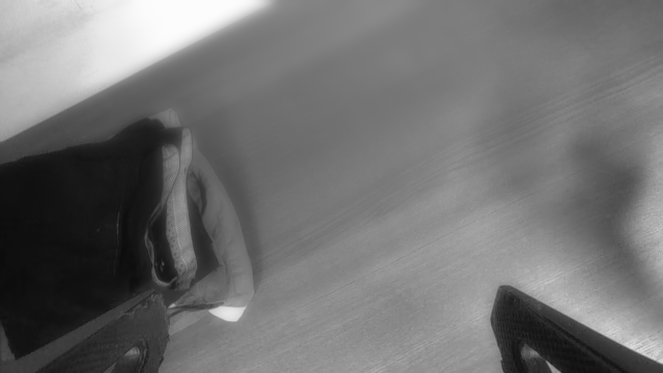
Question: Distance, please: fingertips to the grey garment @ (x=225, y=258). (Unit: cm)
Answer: The distance separating the grey garment @ (x=225, y=258) from the fingertips is 37.3 centimeters.

